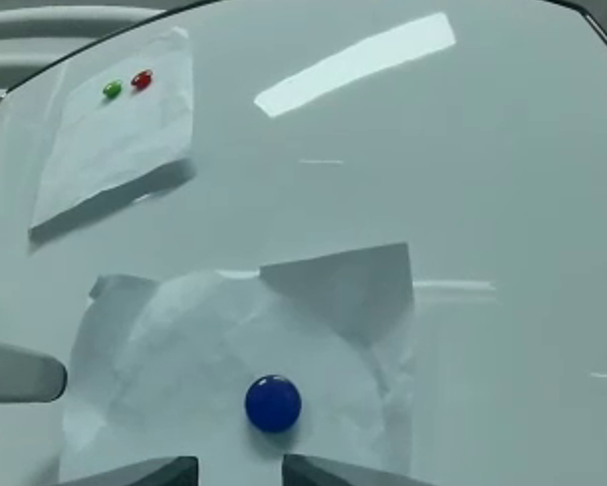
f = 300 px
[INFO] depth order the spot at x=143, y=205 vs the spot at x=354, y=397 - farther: The spot at x=143, y=205
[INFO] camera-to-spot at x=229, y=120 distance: 0.26 m
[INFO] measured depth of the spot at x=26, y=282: 0.21 m
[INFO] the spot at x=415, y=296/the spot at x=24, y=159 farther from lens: The spot at x=24, y=159
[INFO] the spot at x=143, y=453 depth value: 0.13 m
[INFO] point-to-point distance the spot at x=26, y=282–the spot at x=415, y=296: 0.33 m
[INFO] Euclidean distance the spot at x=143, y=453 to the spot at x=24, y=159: 0.44 m
